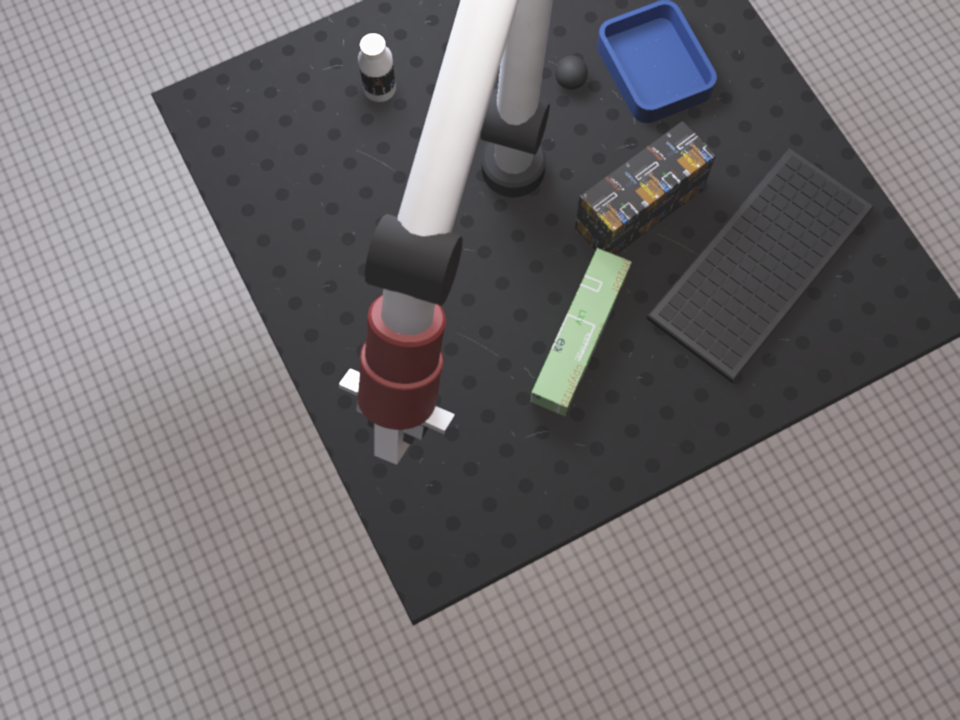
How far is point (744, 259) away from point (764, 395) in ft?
0.565

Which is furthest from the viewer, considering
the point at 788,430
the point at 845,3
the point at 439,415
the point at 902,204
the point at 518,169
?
the point at 845,3

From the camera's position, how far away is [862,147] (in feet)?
7.638

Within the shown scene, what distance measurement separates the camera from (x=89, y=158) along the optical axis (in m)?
2.334

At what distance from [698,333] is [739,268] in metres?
0.103

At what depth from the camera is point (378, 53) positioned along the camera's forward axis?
4.739ft

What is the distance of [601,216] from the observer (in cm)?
137.8

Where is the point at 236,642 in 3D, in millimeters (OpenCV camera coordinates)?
(-424, 492, 2026)

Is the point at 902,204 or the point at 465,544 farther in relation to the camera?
the point at 902,204

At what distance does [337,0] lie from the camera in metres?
2.450

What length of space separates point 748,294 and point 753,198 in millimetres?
133

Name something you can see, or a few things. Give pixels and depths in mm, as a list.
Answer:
- ball (571, 72): 1501 mm
- box (580, 332): 1387 mm

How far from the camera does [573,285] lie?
1448mm

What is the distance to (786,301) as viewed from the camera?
1.424m

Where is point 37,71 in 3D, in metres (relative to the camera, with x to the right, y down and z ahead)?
(-0.914, -0.596, 2.400)

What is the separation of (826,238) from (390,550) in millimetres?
659

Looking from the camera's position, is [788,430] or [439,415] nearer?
[439,415]

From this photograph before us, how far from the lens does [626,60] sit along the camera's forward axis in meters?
1.549
